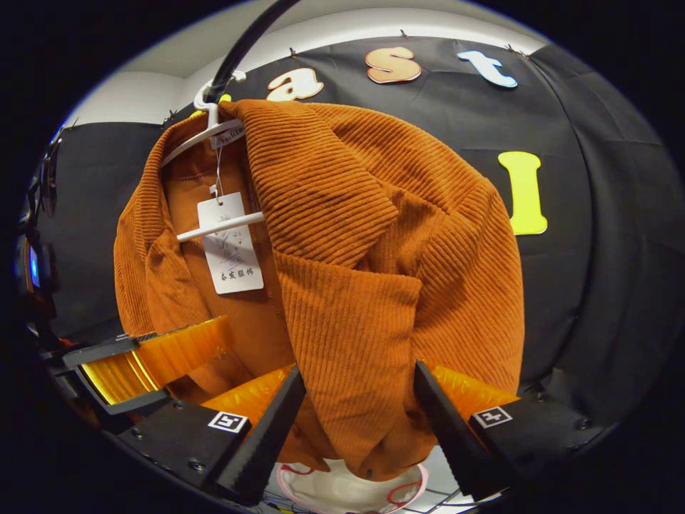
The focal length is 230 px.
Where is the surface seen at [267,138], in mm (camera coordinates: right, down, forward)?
(-44, -76, 108)

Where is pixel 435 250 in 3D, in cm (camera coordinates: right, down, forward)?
(5.0, -0.4, 11.4)

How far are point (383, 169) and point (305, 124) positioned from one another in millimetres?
58

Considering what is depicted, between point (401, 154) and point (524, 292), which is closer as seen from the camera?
point (401, 154)

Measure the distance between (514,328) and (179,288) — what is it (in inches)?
9.76

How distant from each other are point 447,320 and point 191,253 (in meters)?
0.209

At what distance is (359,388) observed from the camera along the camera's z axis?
4.23 inches

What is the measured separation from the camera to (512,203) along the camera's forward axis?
0.500 metres

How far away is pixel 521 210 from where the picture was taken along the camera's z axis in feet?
1.624

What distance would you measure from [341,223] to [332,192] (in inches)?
0.74

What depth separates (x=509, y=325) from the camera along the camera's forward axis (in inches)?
4.10

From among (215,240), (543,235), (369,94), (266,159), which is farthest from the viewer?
(369,94)

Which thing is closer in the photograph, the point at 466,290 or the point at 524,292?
the point at 466,290

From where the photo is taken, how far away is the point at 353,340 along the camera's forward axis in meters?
0.110

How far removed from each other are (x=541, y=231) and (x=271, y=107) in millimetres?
747

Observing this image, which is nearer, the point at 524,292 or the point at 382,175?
the point at 382,175

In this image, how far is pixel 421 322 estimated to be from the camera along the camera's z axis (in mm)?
130

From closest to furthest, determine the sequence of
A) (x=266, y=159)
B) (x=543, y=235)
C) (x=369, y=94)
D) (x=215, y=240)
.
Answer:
(x=266, y=159) < (x=215, y=240) < (x=543, y=235) < (x=369, y=94)

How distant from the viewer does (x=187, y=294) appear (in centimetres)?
15.8

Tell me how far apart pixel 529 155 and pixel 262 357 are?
32.87 inches

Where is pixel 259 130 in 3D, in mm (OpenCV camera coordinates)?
(-49, -83, 107)

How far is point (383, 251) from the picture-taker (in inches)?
4.77

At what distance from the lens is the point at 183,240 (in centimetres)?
16.2
